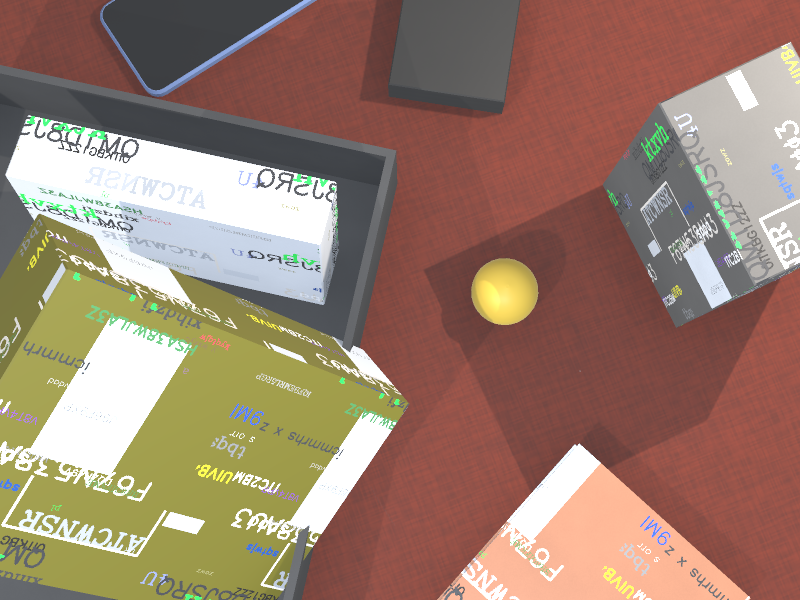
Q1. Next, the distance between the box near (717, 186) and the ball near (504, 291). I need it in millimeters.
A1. 156

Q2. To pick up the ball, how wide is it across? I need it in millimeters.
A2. 39

